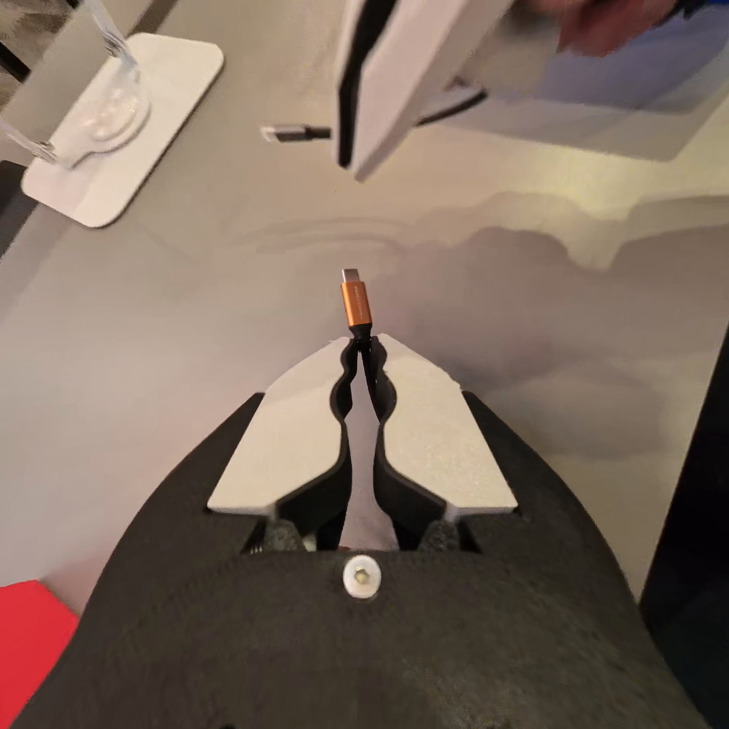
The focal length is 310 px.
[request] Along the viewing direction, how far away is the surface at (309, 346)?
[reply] approx. 21 centimeters
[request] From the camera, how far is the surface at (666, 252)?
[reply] approx. 17 centimeters
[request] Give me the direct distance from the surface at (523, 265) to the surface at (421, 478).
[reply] approx. 17 centimeters
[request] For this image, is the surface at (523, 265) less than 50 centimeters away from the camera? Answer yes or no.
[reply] yes
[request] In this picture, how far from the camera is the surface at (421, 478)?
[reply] approx. 7 centimeters
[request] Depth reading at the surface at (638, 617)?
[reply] approx. 5 centimeters
